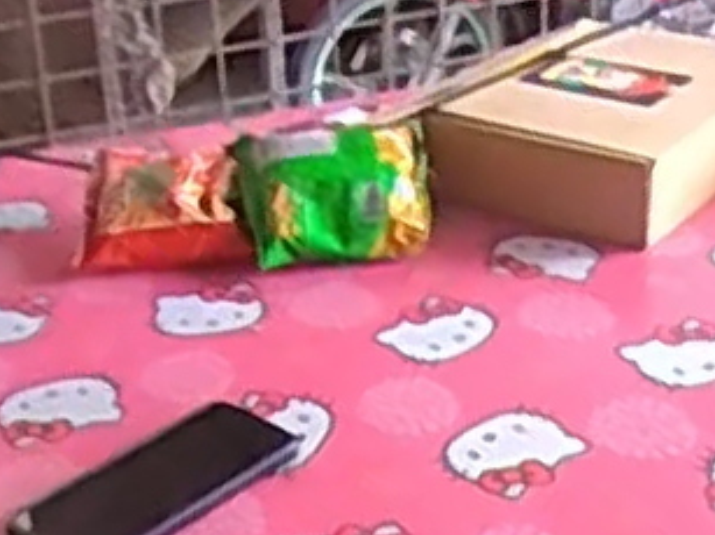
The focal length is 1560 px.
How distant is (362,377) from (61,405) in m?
0.193

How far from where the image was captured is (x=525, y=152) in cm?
119.1

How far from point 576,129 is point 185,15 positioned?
446 millimetres

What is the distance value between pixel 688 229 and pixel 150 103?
528mm

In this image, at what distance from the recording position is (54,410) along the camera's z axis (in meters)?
0.998

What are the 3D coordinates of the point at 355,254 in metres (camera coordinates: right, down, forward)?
(-0.002, -0.010, 1.154)

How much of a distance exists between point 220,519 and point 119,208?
360 millimetres

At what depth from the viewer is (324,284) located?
3.698ft

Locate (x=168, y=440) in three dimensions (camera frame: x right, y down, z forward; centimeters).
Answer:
(-11.5, 10.5, 95.2)

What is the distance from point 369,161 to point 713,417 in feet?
1.158

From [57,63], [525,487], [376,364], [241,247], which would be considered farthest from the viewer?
[57,63]

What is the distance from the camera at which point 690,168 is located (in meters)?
1.165

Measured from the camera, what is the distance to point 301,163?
3.908 ft

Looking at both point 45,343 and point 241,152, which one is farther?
point 241,152

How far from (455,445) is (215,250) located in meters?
0.288

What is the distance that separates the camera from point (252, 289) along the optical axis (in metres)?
1.131

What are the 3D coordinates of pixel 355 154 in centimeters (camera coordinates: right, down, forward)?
(-0.2, -8.6, 118.6)

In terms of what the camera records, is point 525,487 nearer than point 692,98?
Yes

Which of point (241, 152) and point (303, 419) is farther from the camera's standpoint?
point (241, 152)

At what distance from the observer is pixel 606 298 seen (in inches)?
43.17

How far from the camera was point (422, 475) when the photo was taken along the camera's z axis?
0.906 metres

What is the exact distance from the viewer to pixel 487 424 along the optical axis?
0.954m

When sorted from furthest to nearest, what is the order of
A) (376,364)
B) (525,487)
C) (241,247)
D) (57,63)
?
(57,63), (241,247), (376,364), (525,487)
